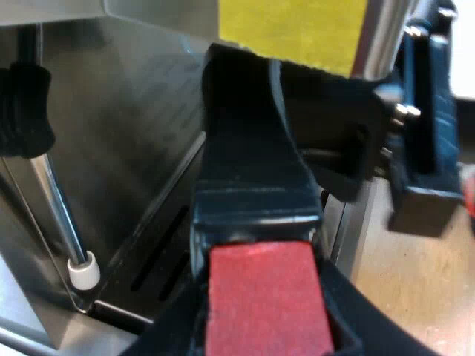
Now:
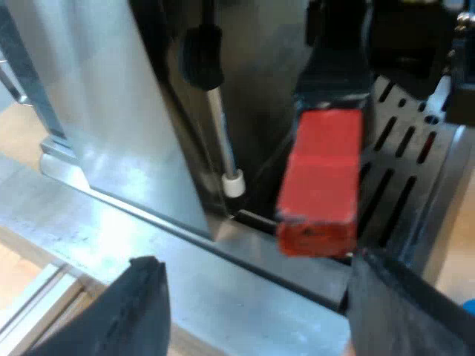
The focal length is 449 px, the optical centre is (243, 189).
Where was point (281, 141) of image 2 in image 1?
[153, 200]
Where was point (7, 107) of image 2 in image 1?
out of view
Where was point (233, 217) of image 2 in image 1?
[85, 312]
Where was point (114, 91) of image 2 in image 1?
out of view
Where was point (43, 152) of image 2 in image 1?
out of view
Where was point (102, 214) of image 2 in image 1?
out of view
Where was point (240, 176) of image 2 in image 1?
[91, 262]
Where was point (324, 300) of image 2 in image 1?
out of view
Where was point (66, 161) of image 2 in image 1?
out of view
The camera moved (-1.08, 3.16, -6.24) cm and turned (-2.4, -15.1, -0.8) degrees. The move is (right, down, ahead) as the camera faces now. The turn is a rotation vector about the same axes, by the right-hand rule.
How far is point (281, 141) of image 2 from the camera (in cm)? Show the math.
Match in image 1: (153, 200)
Lens distortion: small
With the camera's turn undone = (153, 200) rotated by (2.4, 15.1, 0.8) degrees = (273, 181)
Parallax in y = 181 - 141 = 40 px
Pixels from centre = 181 - 189 = -8 px
Depth = (focal length · move down - pixels from centre · move ahead) / parallax = (449 · 3.16 - (-8) · (-6.24)) / 40 = (1418.84 - 49.92) / 40 = 1368.92 / 40 = 34.2 cm
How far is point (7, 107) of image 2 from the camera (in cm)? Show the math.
Match in image 1: out of view, so can't triangulate
Depth by eye ≈ 50.8 cm
